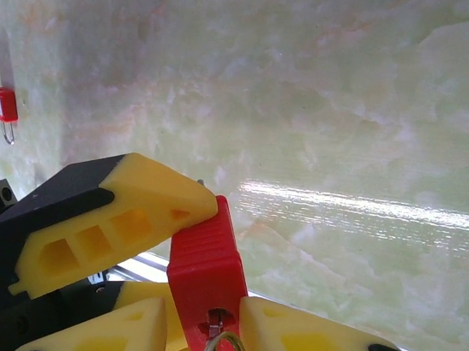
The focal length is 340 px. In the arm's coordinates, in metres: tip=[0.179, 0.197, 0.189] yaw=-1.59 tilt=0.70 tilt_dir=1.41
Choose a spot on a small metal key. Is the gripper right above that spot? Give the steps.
Small metal key: at (217, 326)
Where the gripper would land: (203, 311)
Error right in the picture ≈ 0.005 m
Error up in the picture ≈ -0.002 m
Picture right, in the arm's axes = (cos(yaw), sin(yaw)) = (cos(-1.59), sin(-1.59)) = (-0.019, -1.000)
Picture up, in the arm's axes = (-sin(yaw), cos(yaw)) = (1.000, -0.019)
Move = error right × picture right + error up × picture up = 0.005 × (-0.019, -1.000) + (-0.002) × (1.000, -0.019) = (-0.002, -0.005) m
New position = tip + move = (0.179, 0.197) + (-0.002, -0.005) = (0.177, 0.192) m
Length of the move = √((-0.002)² + (-0.005)²) = 0.005 m
Lined up (within 0.02 m)? 0.005 < 0.02, so yes
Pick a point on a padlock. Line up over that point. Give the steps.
Padlock: at (203, 258)
Where the gripper would land: (203, 311)
Error right in the picture ≈ -0.001 m
Error up in the picture ≈ 0.016 m
Picture right, in the arm's axes = (cos(yaw), sin(yaw)) = (cos(-1.59), sin(-1.59)) = (-0.019, -1.000)
Picture up, in the arm's axes = (-sin(yaw), cos(yaw)) = (1.000, -0.019)
Move = error right × picture right + error up × picture up = -0.001 × (-0.019, -1.000) + 0.016 × (1.000, -0.019) = (0.016, 0.001) m
New position = tip + move = (0.179, 0.197) + (0.016, 0.001) = (0.195, 0.198) m
Length of the move = √(0.016² + 0.001²) = 0.016 m
Lined up before the move (within 0.02 m)? 0.016 < 0.02, so yes
